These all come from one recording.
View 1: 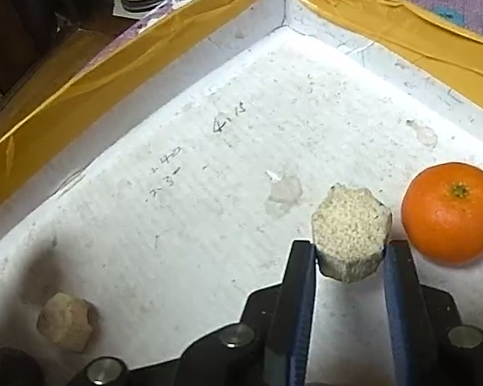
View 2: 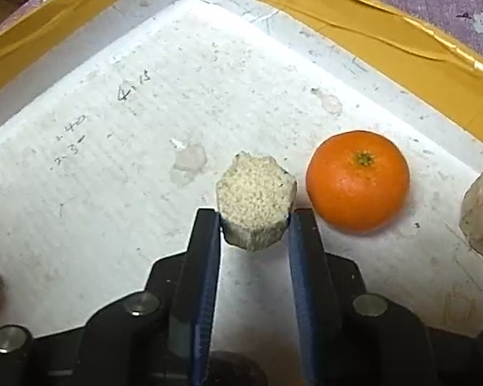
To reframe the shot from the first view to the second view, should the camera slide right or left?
right
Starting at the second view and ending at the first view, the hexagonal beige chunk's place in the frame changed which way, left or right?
right
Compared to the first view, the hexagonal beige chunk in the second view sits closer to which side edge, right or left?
left
